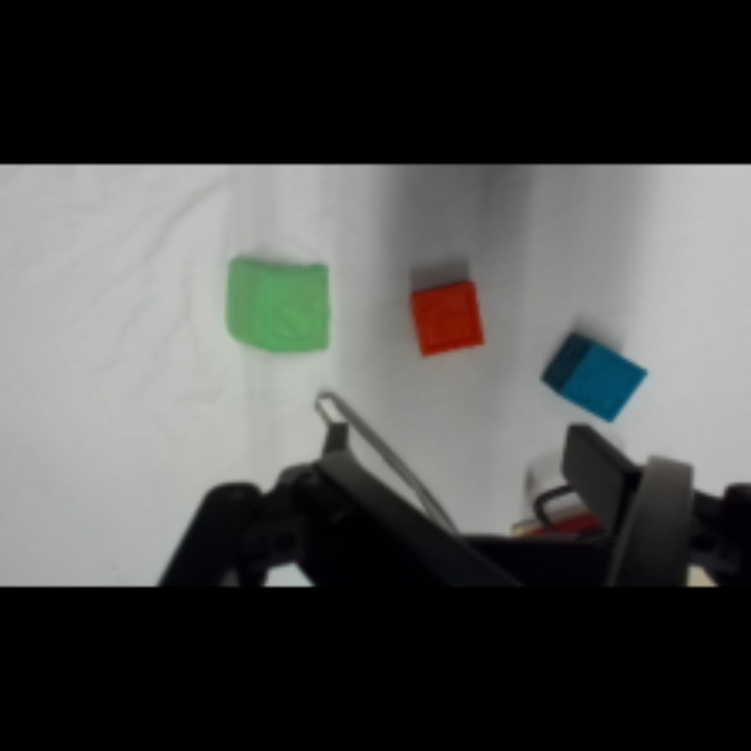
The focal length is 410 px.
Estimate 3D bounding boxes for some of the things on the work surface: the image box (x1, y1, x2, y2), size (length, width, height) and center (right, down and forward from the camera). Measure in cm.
blue cube: [543, 335, 647, 422]; [6.5, 5.8, 5.3]; [20.3, 0.0, 38.9] cm
green block: [228, 258, 332, 352]; [9.5, 8.3, 4.7]; [-9.5, -6.7, 39.4] cm

